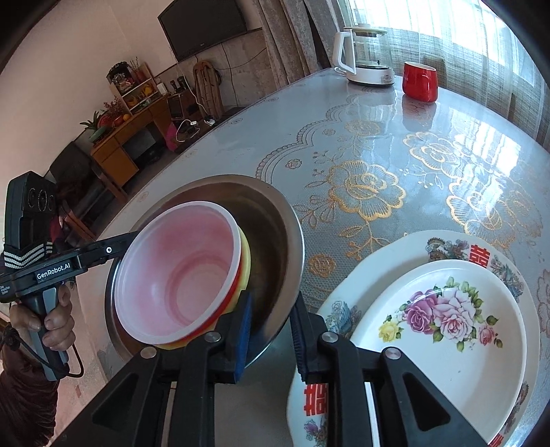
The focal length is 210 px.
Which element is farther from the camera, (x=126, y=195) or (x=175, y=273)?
(x=126, y=195)

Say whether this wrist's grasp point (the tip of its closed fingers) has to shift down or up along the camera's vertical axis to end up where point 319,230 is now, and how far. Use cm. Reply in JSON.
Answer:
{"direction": "up", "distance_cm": 4.5}

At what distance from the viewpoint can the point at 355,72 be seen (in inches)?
14.09

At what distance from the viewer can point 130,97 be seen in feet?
5.960

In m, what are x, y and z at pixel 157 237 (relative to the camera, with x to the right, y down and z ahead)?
(-0.098, -0.003, 0.163)

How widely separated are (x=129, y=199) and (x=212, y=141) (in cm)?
230.3

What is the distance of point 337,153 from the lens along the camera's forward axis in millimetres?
243

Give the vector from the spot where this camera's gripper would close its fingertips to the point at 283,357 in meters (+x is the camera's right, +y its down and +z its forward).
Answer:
(0.008, 0.046, 0.005)

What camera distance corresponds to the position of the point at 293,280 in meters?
0.112

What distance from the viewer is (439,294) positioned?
4.20 inches

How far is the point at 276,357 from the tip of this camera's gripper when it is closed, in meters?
0.047

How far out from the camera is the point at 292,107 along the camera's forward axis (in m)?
0.364

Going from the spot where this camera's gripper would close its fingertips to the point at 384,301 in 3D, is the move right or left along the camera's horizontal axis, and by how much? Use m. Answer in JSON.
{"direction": "right", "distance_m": 0.063}

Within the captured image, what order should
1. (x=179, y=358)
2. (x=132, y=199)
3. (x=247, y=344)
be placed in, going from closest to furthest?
1. (x=179, y=358)
2. (x=247, y=344)
3. (x=132, y=199)

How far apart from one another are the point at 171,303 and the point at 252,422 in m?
0.117

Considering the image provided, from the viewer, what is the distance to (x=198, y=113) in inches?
66.39

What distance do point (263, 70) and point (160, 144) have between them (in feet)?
6.844

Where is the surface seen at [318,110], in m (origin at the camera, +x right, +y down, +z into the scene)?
(0.088, -0.242, 0.333)

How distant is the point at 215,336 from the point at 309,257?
0.114 m

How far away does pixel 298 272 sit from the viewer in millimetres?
113

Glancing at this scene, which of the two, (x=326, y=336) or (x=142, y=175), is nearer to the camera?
(x=326, y=336)

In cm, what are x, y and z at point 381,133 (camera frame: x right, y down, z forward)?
(16.4, -15.9, 25.2)

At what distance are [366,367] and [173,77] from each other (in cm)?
263.1

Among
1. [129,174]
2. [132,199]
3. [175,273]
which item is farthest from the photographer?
[129,174]

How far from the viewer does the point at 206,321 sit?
0.102 meters

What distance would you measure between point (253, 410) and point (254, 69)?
161.0 centimetres

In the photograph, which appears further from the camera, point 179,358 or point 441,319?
point 441,319
